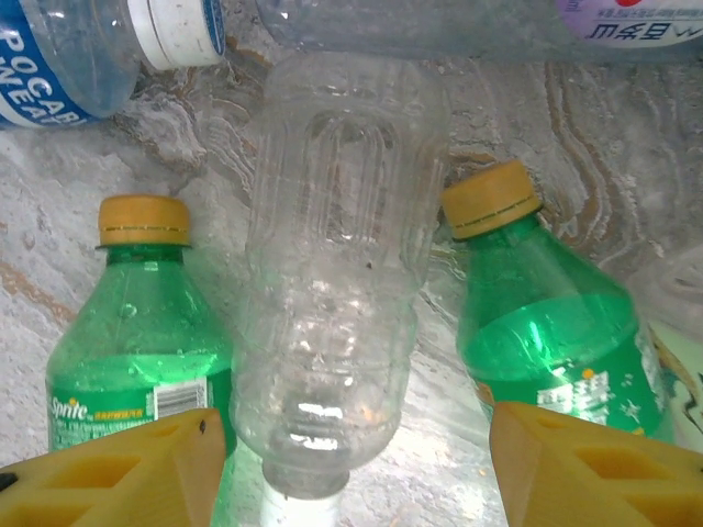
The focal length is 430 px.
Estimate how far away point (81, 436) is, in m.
0.127
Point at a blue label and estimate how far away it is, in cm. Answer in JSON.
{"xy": [35, 101], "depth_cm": 12.6}
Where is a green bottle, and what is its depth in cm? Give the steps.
Position in the image: (553, 337)
Opposite edges: (461, 356), (622, 287)
Size in pixels = sqrt((622 - 461)^2 + (356 - 287)^2) = 175 px
Physical size ≈ 5.6 cm
Depth = focal length * physical size / size in pixels = 430 * 5.6 / 175 = 13.8 cm
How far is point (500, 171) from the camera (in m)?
0.140
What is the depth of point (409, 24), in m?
0.138
